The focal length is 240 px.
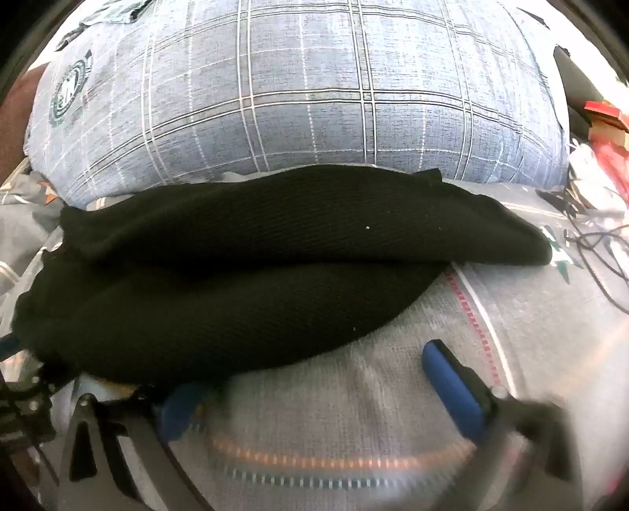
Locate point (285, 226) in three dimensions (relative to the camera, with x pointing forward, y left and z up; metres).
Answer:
(0.093, 0.013, 0.017)

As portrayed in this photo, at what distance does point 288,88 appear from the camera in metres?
0.247

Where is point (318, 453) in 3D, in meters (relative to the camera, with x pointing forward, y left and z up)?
(0.081, 0.001, -0.078)

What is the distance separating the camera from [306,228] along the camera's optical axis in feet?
0.309

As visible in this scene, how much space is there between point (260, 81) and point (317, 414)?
0.350 metres

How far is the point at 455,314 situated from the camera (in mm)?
123

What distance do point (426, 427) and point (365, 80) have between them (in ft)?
1.179

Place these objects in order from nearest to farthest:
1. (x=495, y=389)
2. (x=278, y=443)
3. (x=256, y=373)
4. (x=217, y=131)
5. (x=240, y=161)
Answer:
1. (x=495, y=389)
2. (x=278, y=443)
3. (x=256, y=373)
4. (x=217, y=131)
5. (x=240, y=161)

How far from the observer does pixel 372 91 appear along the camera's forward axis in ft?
0.827

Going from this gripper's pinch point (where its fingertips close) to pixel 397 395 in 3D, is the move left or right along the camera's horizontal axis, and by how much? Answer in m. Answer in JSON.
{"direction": "right", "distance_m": 0.034}

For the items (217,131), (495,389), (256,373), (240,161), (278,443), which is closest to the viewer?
(495,389)

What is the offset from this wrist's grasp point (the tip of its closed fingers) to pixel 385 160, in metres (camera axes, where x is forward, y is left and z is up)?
(0.184, -0.094, 0.193)

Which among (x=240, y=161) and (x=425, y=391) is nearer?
(x=425, y=391)

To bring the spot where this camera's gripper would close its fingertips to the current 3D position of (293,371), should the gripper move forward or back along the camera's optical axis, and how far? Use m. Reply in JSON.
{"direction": "back", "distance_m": 0.022}

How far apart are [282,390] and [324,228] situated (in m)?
0.075

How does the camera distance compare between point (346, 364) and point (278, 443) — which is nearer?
point (278, 443)

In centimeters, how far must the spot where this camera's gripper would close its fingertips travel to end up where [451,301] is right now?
8.0

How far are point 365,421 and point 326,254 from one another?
7.5 centimetres

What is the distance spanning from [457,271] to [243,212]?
138 mm

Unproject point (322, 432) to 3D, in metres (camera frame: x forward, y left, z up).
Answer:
(0.087, -0.001, -0.070)

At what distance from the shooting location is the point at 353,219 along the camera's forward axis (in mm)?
98

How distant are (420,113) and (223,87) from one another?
27.2cm

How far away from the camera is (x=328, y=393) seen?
99 mm

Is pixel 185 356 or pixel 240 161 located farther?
pixel 240 161

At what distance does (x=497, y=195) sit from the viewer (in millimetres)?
258

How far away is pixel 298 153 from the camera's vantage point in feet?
1.000

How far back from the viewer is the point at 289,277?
0.306 ft
